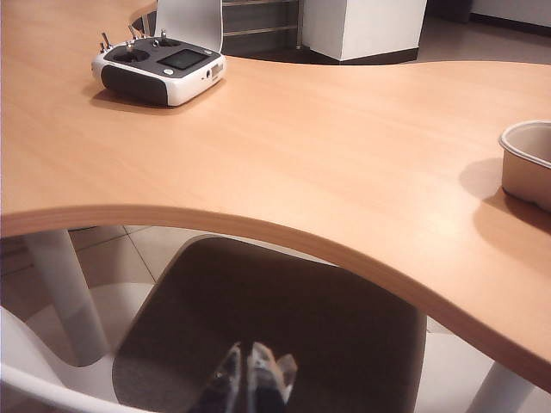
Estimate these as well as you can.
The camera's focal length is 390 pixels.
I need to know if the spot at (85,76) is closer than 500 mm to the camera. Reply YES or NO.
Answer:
NO
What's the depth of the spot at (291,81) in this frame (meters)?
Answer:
~0.66 m
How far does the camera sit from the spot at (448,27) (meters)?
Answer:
~4.82 m
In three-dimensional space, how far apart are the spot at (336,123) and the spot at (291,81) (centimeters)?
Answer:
~18 cm
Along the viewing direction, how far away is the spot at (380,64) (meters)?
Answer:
~3.47 m
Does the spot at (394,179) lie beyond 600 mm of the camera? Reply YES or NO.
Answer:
NO
